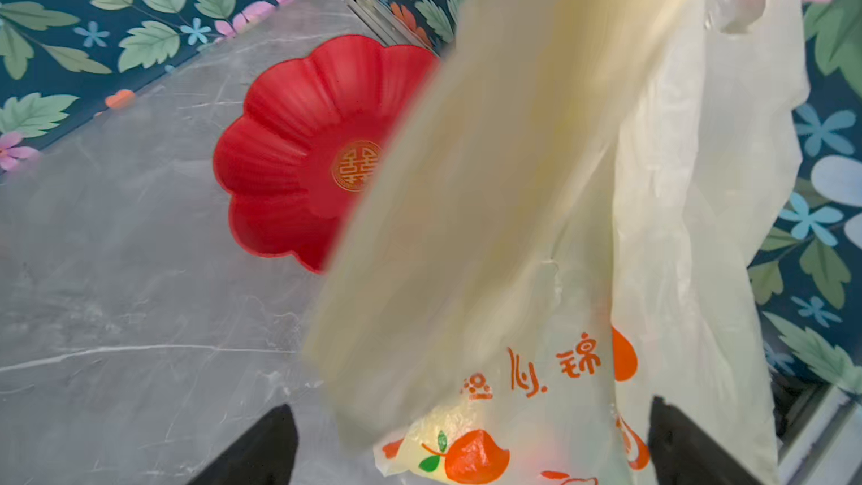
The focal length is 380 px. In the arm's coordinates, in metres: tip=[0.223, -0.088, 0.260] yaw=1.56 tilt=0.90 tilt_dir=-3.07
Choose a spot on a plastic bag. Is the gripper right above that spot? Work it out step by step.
Plastic bag: pixel (520, 410)
Going straight down, the gripper lands at: (489, 407)
Offset right in the image ~ 0.019 m
Offset up in the image ~ -0.002 m
Image right, in the arm's axes = (cos(yaw), sin(yaw)) = (cos(1.56), sin(1.56)) = (0.011, 1.000)
Image up, in the arm's axes = (-sin(yaw), cos(yaw)) = (-1.000, 0.011)
Move = offset right * image right + offset up * image up = 0.019 * (0.011, 1.000) + (-0.002) * (-1.000, 0.011) = (0.002, 0.019) m
Goal = tip + move = (0.223, -0.088) + (0.002, 0.019) = (0.225, -0.069) m
Length of the move = sqrt(0.002**2 + 0.019**2) = 0.019 m
Lined up (within 0.02 m)? 0.019 < 0.02, so yes
